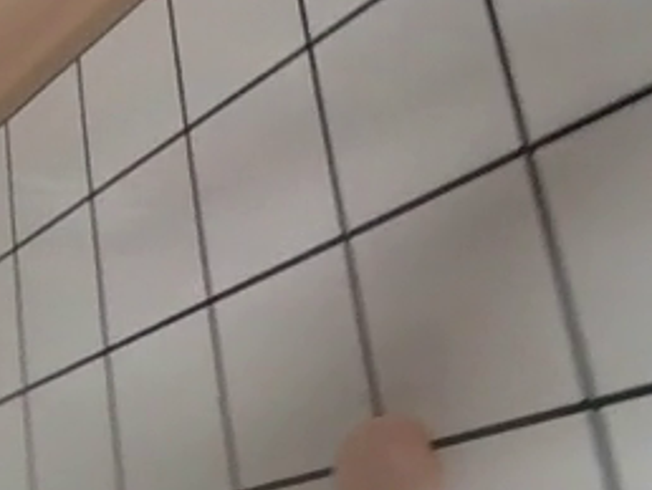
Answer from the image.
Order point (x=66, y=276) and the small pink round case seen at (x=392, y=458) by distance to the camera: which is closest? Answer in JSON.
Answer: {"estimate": "small pink round case seen at (x=392, y=458)"}
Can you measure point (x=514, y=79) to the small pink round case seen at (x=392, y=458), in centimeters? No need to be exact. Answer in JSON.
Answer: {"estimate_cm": 16}
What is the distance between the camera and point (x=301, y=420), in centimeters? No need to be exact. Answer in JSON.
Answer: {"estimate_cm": 46}
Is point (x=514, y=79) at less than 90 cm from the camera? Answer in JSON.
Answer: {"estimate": true}
